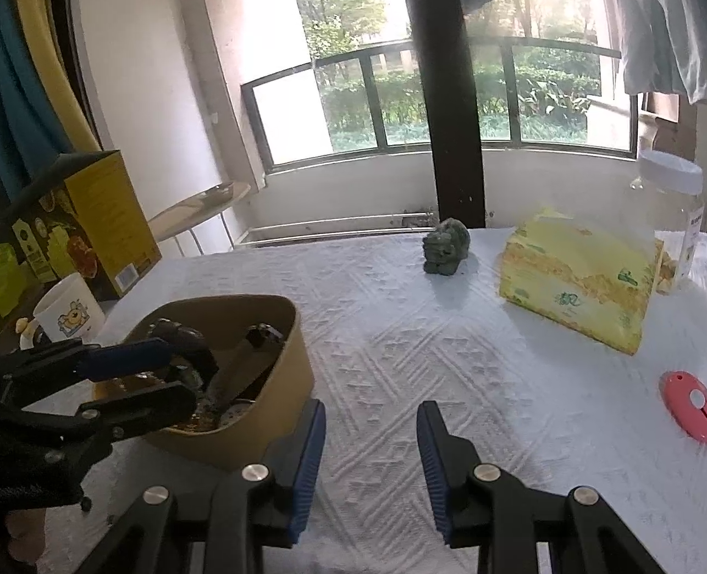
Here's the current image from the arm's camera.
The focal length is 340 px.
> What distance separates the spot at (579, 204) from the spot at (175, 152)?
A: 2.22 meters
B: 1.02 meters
A: 2.22 meters
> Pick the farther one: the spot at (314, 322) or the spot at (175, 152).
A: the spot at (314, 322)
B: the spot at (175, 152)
B: the spot at (175, 152)
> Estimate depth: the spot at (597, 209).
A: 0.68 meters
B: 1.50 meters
B: 1.50 meters
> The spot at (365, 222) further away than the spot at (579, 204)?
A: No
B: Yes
B: Yes
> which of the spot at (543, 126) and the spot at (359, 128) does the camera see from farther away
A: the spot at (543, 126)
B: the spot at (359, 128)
B: the spot at (359, 128)
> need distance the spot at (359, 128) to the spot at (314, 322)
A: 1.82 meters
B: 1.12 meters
A: 1.82 meters
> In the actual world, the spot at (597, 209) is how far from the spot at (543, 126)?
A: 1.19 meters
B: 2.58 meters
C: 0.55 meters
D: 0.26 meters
C: 0.55 meters
